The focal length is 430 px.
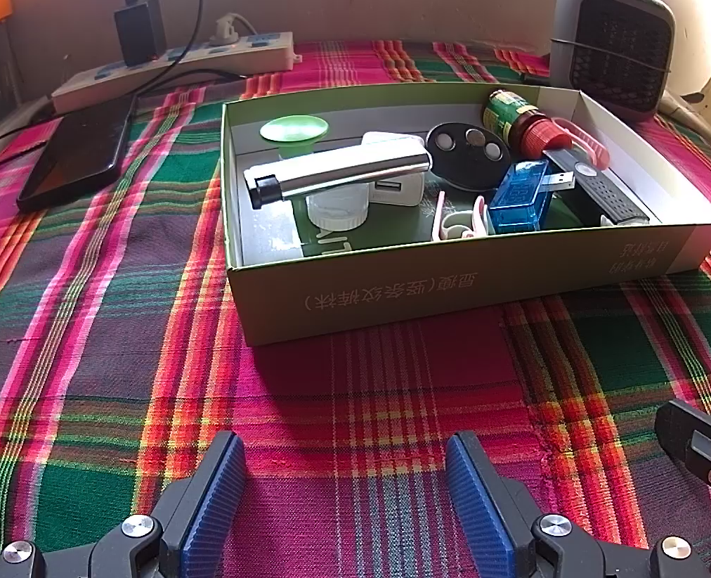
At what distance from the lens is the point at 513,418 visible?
0.130m

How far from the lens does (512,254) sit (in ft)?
0.465

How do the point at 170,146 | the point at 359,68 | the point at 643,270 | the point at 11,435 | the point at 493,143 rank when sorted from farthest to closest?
the point at 359,68 → the point at 170,146 → the point at 493,143 → the point at 643,270 → the point at 11,435

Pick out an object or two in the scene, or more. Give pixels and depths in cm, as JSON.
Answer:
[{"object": "plaid cloth", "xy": [62, 344], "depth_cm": 14.8}]

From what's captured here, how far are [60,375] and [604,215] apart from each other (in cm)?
24.4

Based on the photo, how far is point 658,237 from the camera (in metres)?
0.155

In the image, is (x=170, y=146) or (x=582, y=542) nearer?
(x=582, y=542)

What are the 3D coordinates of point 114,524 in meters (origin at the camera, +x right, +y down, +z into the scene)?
(-0.073, 0.069, 0.101)

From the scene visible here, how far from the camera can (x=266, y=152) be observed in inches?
9.57

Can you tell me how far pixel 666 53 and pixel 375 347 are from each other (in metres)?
0.385

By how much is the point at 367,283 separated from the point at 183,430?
75 millimetres

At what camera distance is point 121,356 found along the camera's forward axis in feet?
0.473

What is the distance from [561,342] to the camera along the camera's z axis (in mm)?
151

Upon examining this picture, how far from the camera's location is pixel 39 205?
21.8 cm

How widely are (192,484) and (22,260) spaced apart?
7.39 inches

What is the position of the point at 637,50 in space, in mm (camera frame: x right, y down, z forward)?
(249, -218, 281)

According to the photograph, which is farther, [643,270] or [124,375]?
[643,270]

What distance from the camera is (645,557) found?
0.196 ft
